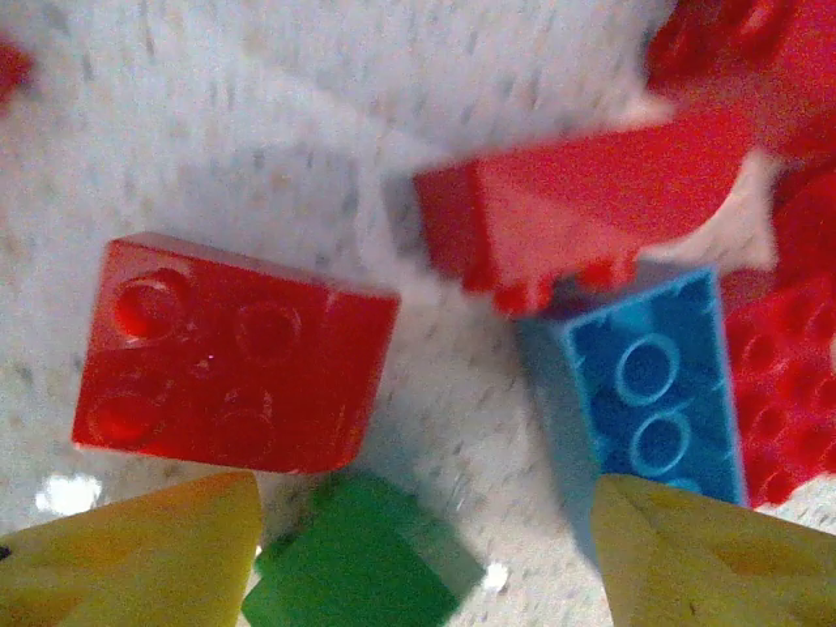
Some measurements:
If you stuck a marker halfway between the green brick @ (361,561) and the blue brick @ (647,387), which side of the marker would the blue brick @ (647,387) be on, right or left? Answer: right
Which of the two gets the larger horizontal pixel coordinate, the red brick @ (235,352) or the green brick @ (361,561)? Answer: the green brick
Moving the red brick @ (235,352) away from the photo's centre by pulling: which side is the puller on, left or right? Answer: left
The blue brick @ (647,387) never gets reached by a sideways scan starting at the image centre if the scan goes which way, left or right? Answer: left
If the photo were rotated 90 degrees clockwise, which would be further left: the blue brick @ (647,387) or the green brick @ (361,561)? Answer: the green brick
